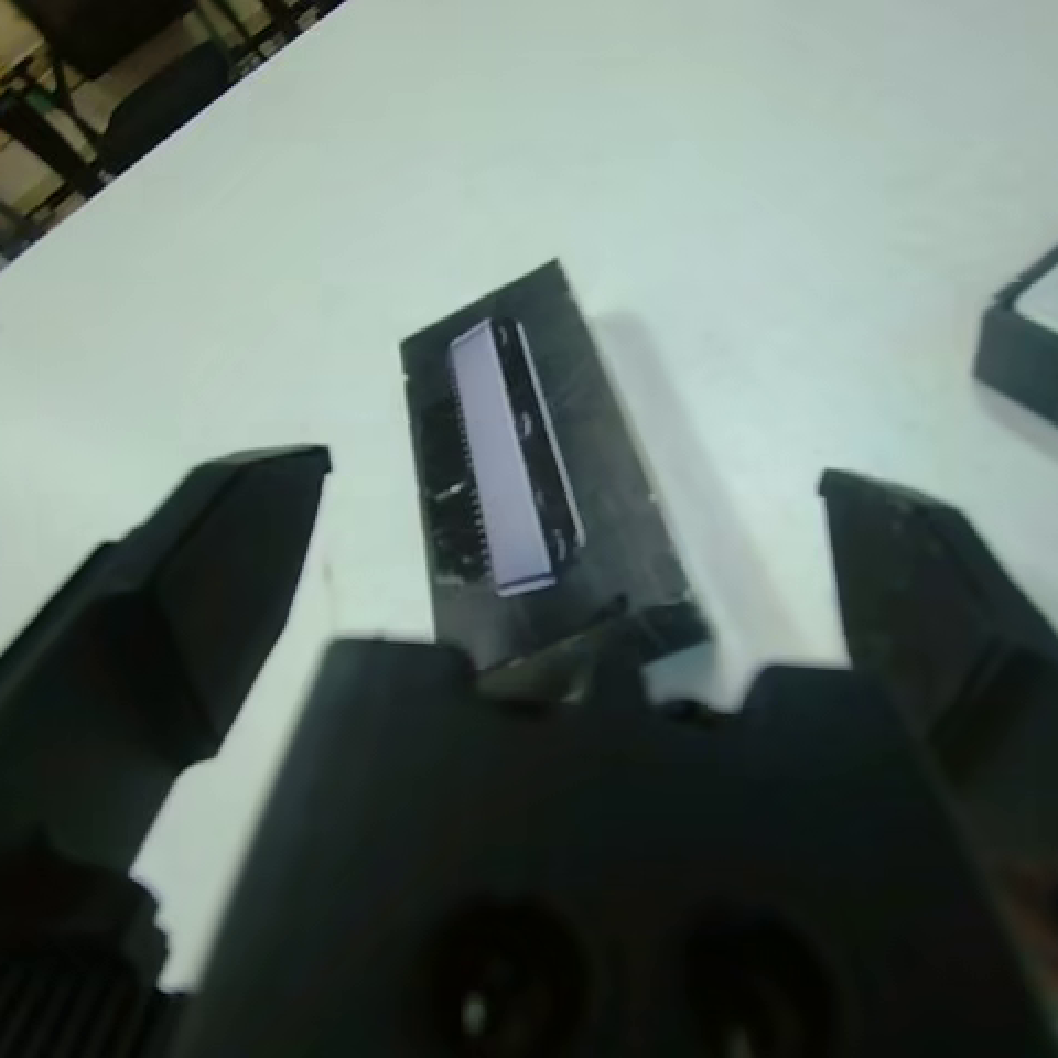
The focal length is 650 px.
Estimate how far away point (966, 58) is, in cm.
19.7
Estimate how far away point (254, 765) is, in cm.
17.2
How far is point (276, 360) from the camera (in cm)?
27.3
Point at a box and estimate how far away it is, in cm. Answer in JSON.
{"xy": [549, 549], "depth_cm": 13.3}
